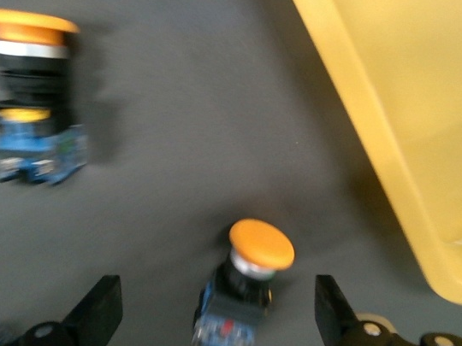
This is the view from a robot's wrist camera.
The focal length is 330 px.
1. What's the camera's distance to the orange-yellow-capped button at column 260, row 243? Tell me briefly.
That's 180 millimetres.
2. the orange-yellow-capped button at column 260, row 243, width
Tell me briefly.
It's about 38 millimetres across.
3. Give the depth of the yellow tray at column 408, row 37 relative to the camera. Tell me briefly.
It's about 180 millimetres away.
